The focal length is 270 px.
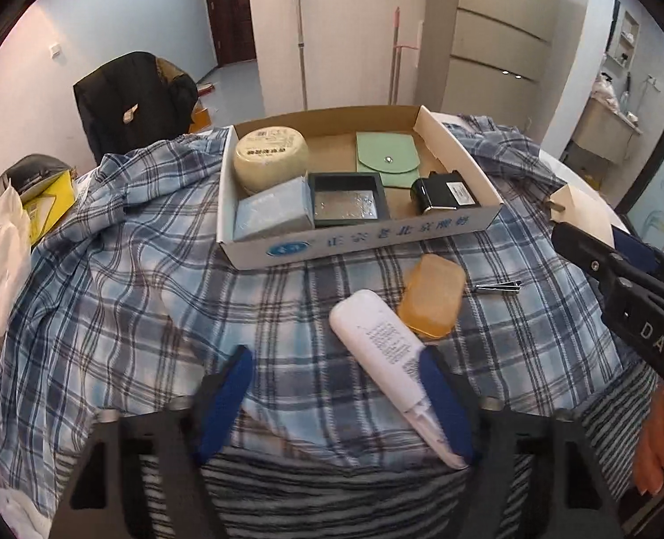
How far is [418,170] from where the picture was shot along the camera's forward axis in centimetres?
28.0

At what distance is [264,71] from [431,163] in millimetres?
1545

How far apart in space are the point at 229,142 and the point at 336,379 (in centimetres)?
24.9

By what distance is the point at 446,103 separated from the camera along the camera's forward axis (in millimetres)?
1045

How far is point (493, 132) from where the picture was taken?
0.32m

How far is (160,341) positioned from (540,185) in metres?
0.43

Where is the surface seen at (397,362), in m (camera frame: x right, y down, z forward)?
(0.040, 0.057, 0.159)

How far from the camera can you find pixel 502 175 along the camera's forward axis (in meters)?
0.28

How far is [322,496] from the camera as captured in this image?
10.7cm

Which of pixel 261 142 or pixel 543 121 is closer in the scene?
pixel 261 142

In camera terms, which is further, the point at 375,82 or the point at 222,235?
the point at 375,82

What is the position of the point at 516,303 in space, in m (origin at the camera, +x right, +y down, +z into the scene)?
(0.160, 0.029, 0.197)

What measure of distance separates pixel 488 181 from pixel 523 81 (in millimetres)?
1303

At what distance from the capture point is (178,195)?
27.8 cm

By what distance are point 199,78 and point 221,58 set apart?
2.439 feet

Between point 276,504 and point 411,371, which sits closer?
point 276,504

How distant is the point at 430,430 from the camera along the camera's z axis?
0.14 m

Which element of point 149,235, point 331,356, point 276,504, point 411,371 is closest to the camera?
point 276,504

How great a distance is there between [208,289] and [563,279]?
33.5 cm

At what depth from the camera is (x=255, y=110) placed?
76.57 inches

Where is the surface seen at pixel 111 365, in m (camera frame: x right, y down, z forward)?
(-0.190, 0.080, 0.166)

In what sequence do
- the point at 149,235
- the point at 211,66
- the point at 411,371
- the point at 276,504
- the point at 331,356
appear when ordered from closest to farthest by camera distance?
the point at 276,504 < the point at 411,371 < the point at 331,356 < the point at 149,235 < the point at 211,66

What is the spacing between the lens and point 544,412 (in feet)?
0.47
